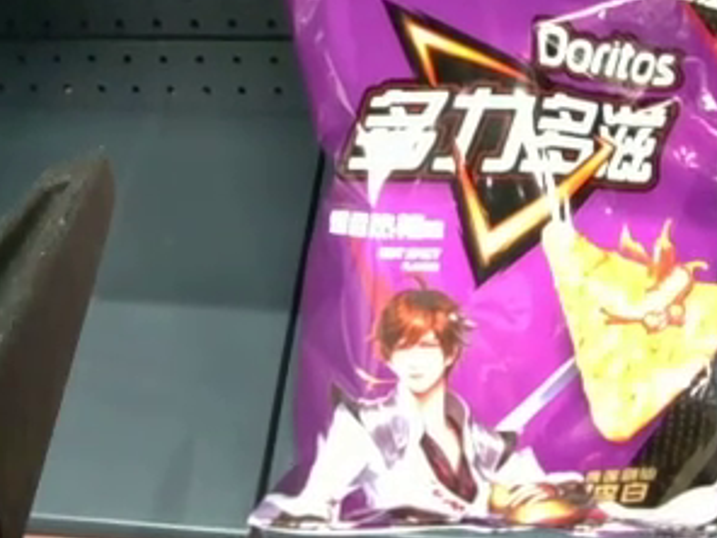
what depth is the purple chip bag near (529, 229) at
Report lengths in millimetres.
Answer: roughly 286 mm
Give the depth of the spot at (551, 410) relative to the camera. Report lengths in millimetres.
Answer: roughly 298 mm
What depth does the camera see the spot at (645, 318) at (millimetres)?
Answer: roughly 292 mm
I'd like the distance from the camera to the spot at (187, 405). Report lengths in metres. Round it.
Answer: roughly 0.40 m
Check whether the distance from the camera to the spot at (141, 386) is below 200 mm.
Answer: no
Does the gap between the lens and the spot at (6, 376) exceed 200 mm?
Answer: no
